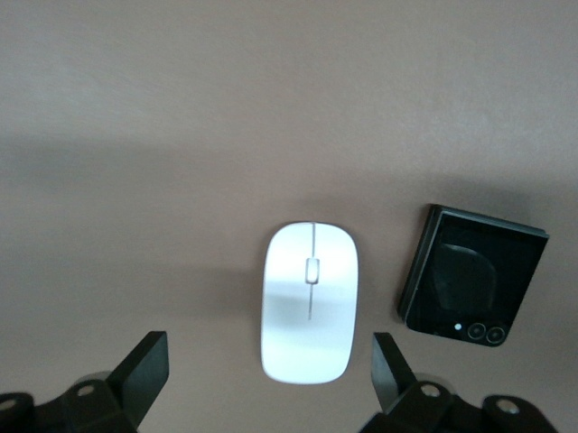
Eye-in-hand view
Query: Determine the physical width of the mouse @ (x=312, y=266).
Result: The real width of the mouse @ (x=312, y=266) is roughly 5.6 cm.
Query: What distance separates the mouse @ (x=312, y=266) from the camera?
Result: The camera is separated from the mouse @ (x=312, y=266) by 20.8 cm.
